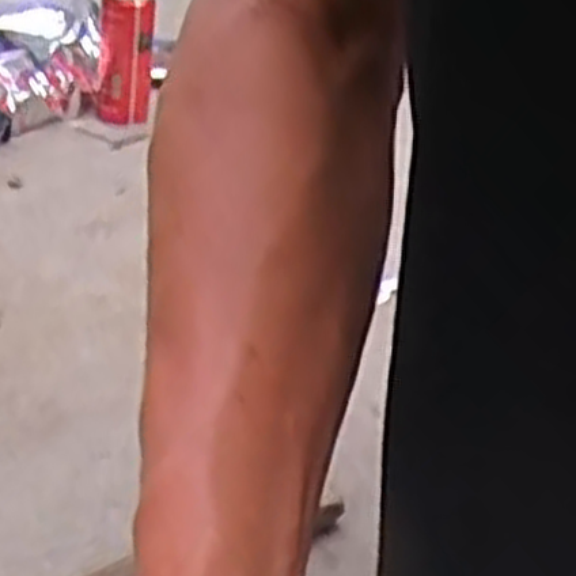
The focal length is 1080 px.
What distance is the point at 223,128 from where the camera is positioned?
0.358 metres

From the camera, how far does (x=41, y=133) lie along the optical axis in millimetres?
1168

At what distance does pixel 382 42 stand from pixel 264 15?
4.5 centimetres

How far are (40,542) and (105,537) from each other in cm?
3.7

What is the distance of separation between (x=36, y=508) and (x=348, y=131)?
1.164 ft

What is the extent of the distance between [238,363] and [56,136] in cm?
90.4

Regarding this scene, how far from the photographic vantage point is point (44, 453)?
67.8 centimetres

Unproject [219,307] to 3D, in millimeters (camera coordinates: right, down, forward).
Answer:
(-21, 6, 334)

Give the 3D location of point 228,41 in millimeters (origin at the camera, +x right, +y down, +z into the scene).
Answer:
(-20, -82, 366)

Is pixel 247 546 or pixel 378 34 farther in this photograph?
pixel 378 34

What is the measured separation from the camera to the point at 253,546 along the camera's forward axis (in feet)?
0.981

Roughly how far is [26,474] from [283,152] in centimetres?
37.5

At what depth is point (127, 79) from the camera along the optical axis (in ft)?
3.919

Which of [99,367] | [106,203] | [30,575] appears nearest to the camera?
[30,575]

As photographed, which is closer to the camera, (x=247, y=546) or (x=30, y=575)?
(x=247, y=546)

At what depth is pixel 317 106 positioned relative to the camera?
365 mm

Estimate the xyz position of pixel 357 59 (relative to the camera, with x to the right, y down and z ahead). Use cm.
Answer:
(2.4, -7.9, 38.1)

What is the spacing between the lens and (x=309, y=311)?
0.342 meters

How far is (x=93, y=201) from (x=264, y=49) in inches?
27.26

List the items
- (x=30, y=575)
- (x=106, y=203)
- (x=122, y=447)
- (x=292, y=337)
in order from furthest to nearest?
(x=106, y=203)
(x=122, y=447)
(x=30, y=575)
(x=292, y=337)

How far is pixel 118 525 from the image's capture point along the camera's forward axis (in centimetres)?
62.3

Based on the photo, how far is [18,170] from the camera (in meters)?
1.077

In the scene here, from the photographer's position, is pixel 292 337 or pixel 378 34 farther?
pixel 378 34
